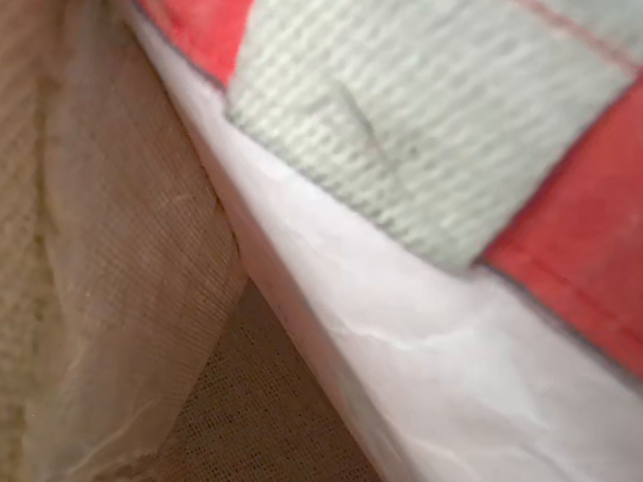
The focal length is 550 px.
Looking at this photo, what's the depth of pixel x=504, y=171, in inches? Around 2.6 in
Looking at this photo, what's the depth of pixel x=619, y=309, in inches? Around 2.8 in
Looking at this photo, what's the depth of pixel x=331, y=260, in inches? Around 3.5 in
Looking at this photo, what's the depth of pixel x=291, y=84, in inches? Around 2.8 in
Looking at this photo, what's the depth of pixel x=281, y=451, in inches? Around 10.3 in
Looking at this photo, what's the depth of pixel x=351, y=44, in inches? Around 2.6 in
